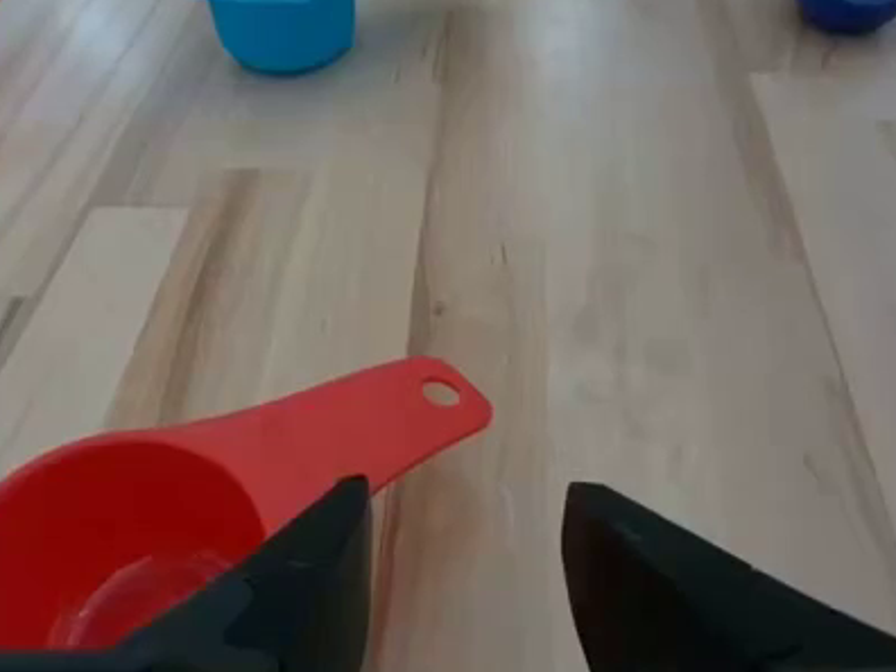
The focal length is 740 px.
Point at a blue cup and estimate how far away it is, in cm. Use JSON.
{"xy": [281, 12], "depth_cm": 31.7}
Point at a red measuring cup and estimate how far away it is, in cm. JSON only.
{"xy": [136, 510], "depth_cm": 18.6}
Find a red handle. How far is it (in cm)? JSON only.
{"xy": [383, 417], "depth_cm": 18.8}
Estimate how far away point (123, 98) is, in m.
0.346
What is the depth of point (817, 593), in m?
0.192
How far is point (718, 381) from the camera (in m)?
0.234
